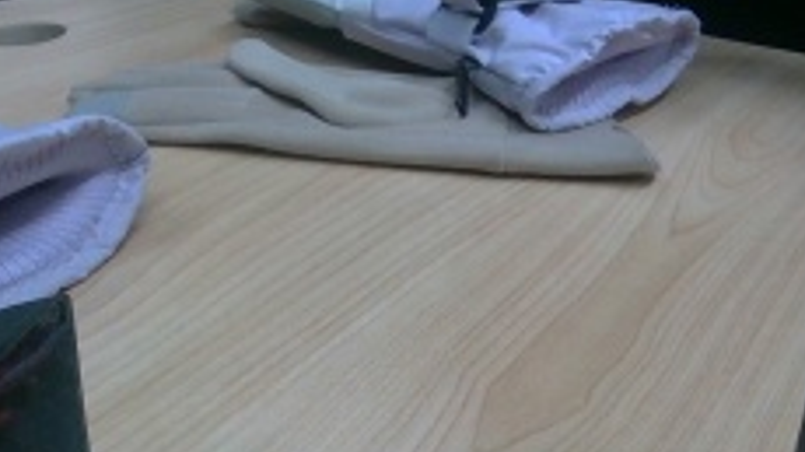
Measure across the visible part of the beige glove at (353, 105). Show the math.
True size: about 22.9 cm
Opposite edges: (101, 80), (630, 133)
Apparent size = sqrt((630 - 101)^2 + (133 - 80)^2) = 532 px
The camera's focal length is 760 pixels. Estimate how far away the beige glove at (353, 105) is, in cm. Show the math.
Depth = focal length * true size / apparent size = 760 * 22.9 / 532 = 32.7 cm
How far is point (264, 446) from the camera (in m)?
0.179
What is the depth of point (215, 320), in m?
0.219
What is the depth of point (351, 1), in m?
0.373
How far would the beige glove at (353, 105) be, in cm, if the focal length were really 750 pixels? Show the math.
Depth = focal length * true size / apparent size = 750 * 22.9 / 532 = 32.3 cm
